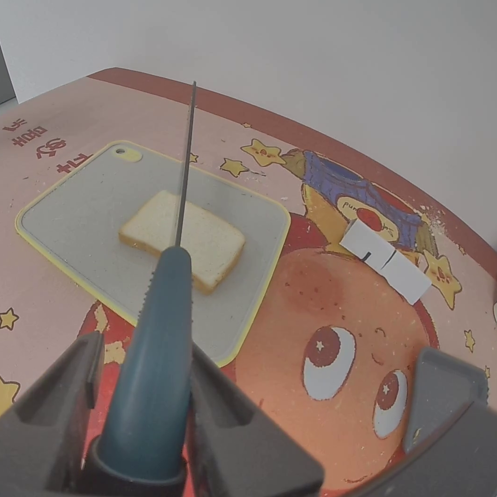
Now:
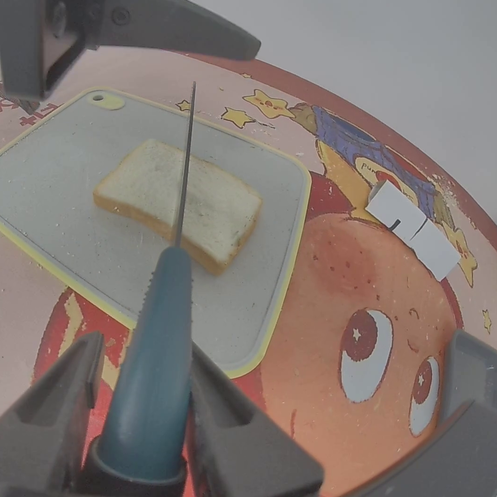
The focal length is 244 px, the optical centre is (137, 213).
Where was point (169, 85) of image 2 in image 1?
[179, 138]
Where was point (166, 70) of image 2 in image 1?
[177, 123]
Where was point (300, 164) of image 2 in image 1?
[282, 208]
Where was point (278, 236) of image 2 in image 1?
[256, 267]
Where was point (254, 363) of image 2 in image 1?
[228, 360]
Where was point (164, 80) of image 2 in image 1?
[175, 133]
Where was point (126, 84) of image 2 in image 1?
[143, 137]
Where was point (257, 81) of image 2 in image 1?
[256, 130]
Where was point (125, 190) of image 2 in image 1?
[140, 231]
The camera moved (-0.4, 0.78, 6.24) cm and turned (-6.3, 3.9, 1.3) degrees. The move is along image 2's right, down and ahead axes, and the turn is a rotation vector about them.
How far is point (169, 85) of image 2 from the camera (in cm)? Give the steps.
Match in image 1: (179, 138)
Lens distortion: too large to triangulate
Depth ~ 28.6 cm
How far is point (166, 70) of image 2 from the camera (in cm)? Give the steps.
Match in image 1: (177, 123)
Lens distortion: too large to triangulate
Depth ~ 31.3 cm
